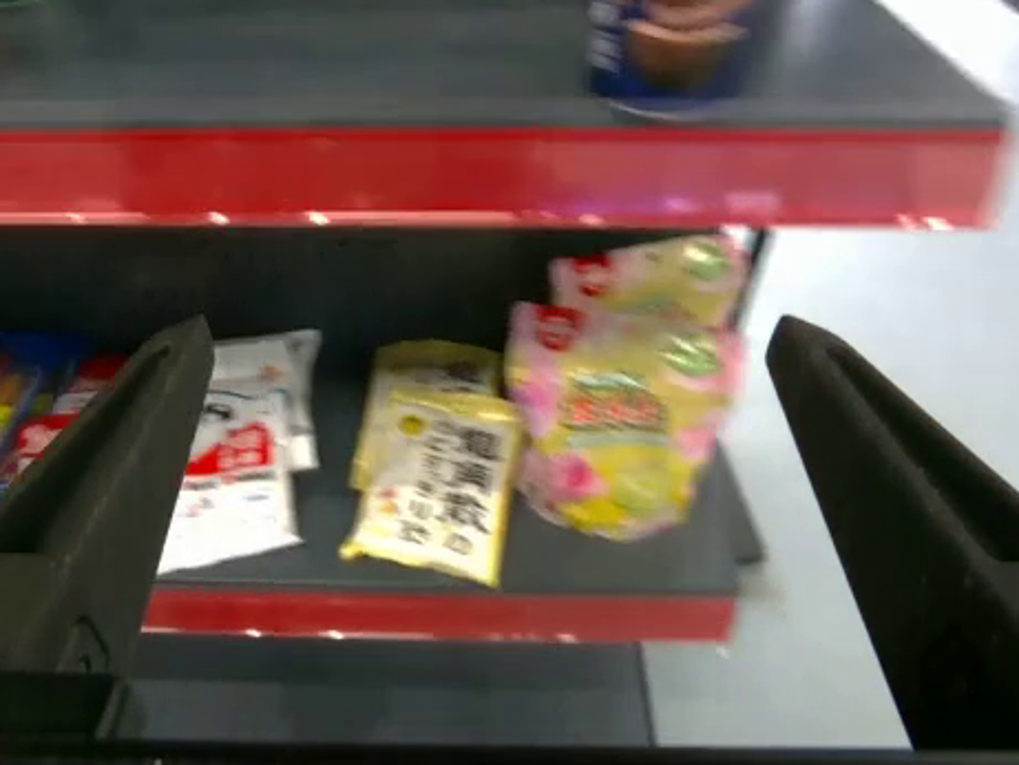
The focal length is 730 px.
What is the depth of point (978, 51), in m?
2.234
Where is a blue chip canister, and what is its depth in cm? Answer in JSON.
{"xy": [677, 23], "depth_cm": 27.7}
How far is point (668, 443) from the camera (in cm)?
58.0
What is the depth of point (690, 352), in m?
0.546
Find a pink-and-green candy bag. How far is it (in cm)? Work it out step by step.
Position in the image: (624, 401)
Edge pixels: (521, 415), (714, 437)
Span in the image = √((714 − 521)² + (437 − 415)²) = 194 px
True span ≈ 15.3 cm
Distance = focal length × true span / span in the image = 730 × 15.3 / 194 = 57.6 cm
